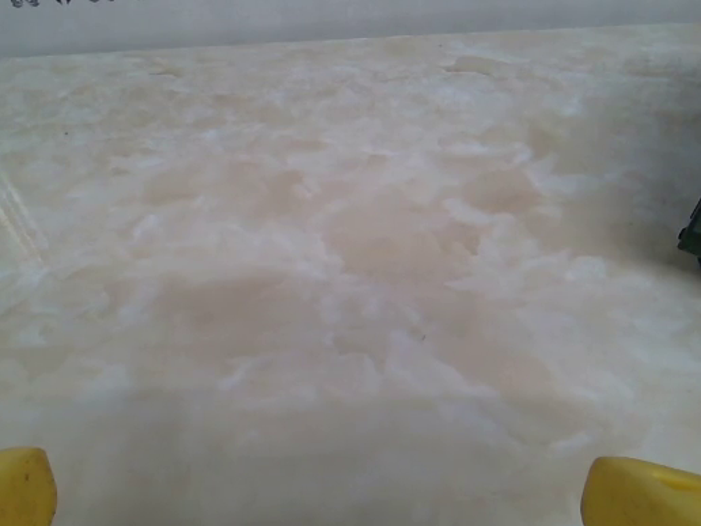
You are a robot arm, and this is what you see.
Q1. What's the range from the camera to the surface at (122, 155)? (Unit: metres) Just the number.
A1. 0.309

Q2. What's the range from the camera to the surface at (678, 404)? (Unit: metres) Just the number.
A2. 0.189

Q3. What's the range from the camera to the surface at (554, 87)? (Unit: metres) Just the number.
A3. 0.352

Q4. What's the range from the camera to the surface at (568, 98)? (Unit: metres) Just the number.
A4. 0.343

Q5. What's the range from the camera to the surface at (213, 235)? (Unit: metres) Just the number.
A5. 0.256

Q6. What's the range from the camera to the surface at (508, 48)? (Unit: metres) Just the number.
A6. 0.395

